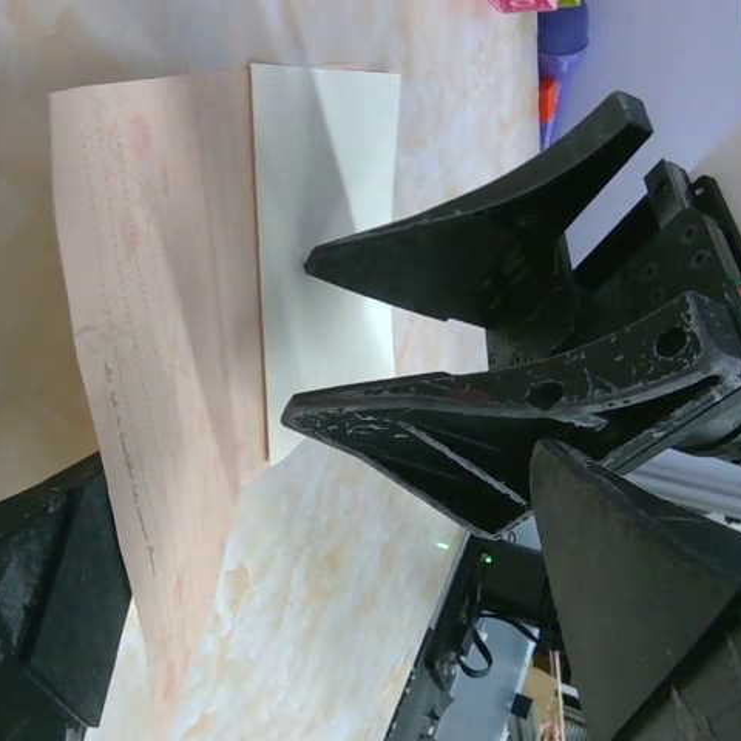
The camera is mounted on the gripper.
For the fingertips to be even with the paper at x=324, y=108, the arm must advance 15.2 centimetres.
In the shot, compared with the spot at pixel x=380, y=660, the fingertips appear higher.
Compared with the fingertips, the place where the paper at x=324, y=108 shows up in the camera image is higher.
